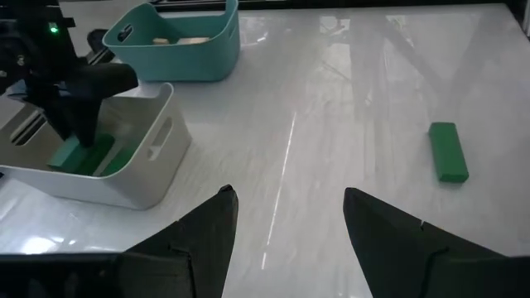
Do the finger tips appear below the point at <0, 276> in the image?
no
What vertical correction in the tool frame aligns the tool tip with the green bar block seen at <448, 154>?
down 5.2 cm
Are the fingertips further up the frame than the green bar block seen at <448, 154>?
no
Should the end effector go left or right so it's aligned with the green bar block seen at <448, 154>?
right
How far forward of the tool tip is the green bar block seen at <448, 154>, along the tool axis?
~19.0 cm
